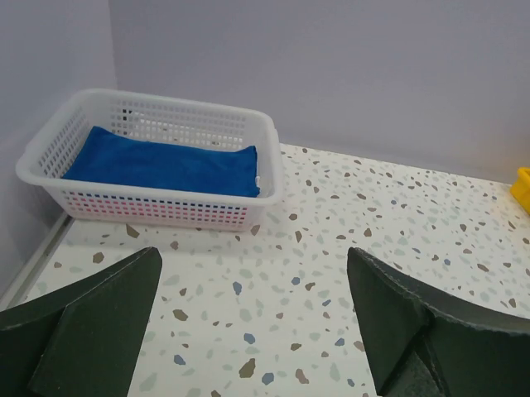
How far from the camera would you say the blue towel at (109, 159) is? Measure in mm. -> 534 mm
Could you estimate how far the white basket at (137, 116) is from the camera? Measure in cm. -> 60.2 cm
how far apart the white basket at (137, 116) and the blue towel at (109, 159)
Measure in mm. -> 114 mm
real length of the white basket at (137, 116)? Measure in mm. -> 350 mm
